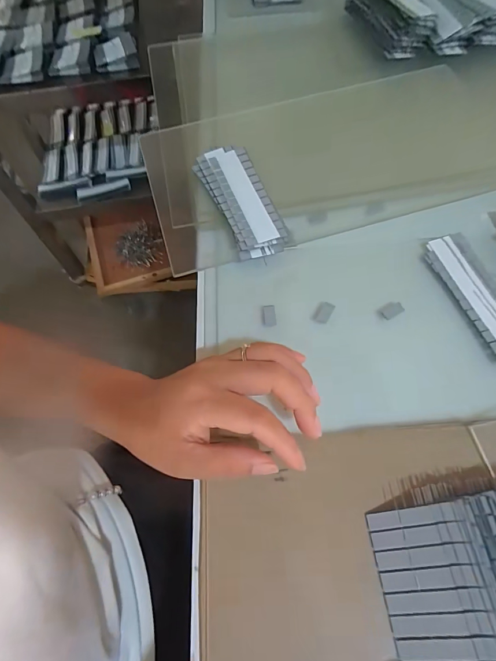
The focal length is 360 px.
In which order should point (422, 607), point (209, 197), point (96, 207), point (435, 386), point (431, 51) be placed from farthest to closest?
point (96, 207) → point (431, 51) → point (209, 197) → point (435, 386) → point (422, 607)

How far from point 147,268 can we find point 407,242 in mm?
870

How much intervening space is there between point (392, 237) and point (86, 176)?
0.86 meters

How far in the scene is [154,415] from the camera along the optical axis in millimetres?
221

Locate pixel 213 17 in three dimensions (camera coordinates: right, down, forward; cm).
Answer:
(-6.5, -58.9, 67.7)

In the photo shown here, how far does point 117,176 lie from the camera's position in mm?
932

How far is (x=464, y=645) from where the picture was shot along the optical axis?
19.1cm

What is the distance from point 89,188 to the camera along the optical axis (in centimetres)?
91.5

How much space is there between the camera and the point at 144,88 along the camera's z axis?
0.69 m

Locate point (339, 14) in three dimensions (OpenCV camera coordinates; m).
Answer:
(0.137, -0.475, 0.541)

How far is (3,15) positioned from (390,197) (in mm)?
961

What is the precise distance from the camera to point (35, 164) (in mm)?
1051

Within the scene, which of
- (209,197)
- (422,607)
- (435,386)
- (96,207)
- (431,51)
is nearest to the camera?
(422,607)

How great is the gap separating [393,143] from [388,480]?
50.8 centimetres

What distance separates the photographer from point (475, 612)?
19.5 cm

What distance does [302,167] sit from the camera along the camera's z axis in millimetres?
574

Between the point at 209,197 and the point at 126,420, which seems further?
the point at 209,197

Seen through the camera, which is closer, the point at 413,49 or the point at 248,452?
the point at 248,452

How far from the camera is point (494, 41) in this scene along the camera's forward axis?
1.483 feet

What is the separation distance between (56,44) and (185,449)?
90.8 centimetres

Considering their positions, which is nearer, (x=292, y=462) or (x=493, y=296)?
(x=292, y=462)

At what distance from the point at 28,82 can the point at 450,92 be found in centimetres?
71.5

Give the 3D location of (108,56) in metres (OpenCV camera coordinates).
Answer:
(-0.259, -0.509, 0.669)
